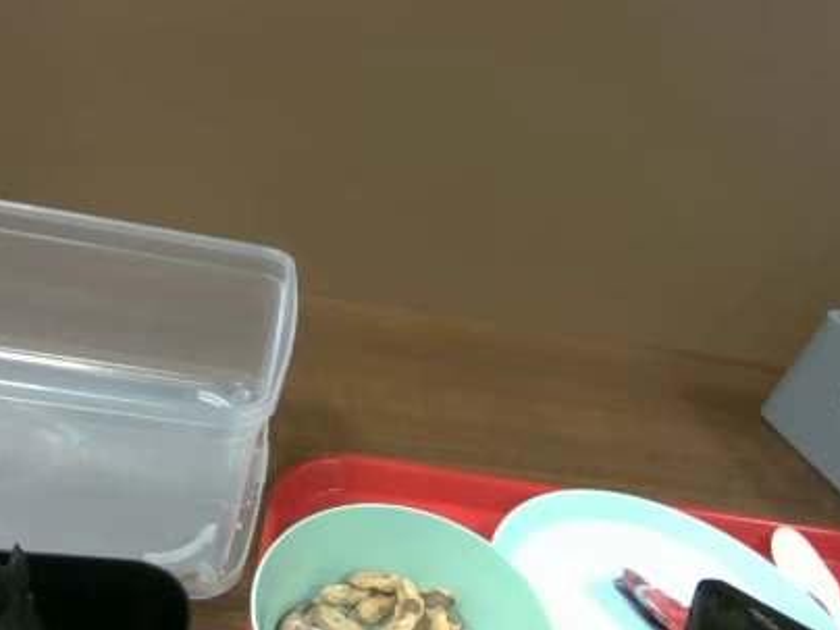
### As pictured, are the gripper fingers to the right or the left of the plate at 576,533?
left

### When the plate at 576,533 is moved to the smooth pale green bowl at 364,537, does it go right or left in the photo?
left

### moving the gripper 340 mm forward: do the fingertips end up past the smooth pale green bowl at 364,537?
yes

